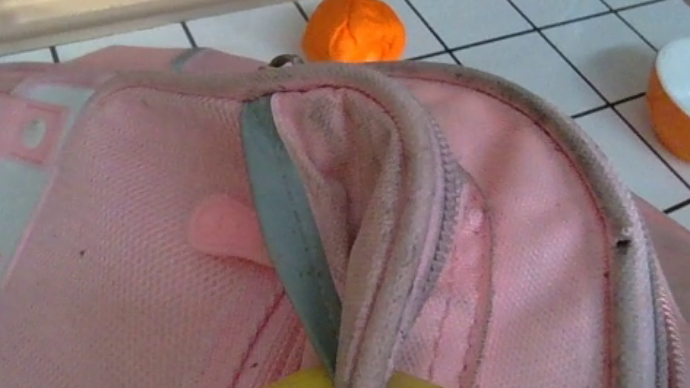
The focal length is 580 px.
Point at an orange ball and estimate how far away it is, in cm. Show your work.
Location: (355, 27)
Edges: (306, 26), (404, 26)
Apparent span = 404 - 306 = 98 px
True span ≈ 7.2 cm
Distance from the camera = focal length × true span / apparent span = 580 × 7.2 / 98 = 42.6 cm
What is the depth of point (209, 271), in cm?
14.6
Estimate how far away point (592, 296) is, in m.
0.103
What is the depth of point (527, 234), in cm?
11.0
